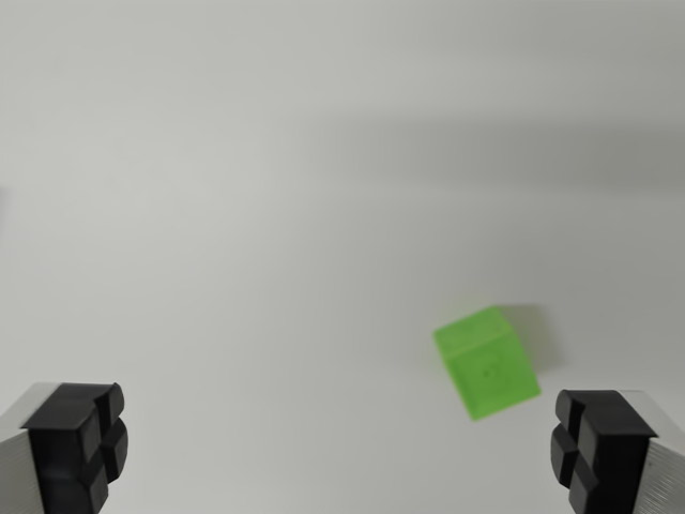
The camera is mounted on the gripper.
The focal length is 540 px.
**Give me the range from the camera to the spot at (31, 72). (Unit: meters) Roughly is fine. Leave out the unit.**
0.39

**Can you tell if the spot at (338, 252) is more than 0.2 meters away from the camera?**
yes

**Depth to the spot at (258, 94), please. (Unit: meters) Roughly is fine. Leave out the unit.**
0.40

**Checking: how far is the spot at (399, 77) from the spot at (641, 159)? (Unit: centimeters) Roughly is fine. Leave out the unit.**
19

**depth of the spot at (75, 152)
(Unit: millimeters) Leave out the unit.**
406

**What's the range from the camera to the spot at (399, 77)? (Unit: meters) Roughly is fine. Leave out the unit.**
0.39

